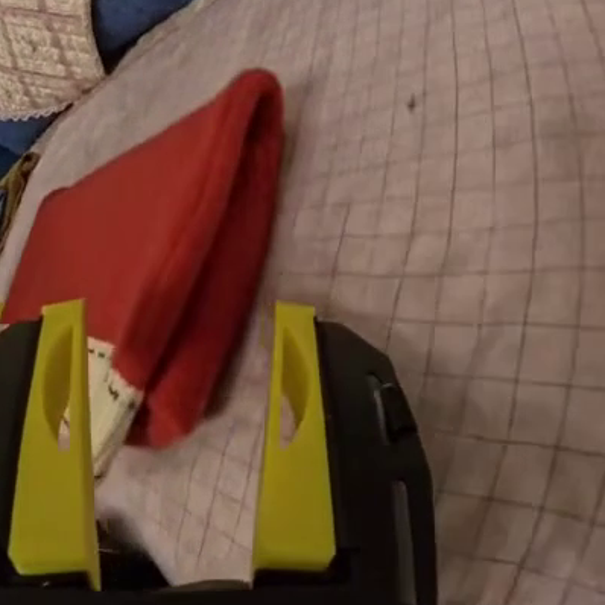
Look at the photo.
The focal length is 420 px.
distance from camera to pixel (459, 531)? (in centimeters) 14.6
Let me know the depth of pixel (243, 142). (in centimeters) 26.7
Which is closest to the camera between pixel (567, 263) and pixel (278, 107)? pixel (567, 263)
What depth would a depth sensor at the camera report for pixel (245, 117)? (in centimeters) 25.3
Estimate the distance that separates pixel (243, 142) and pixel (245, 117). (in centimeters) 1.8
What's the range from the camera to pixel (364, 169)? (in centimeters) 24.1
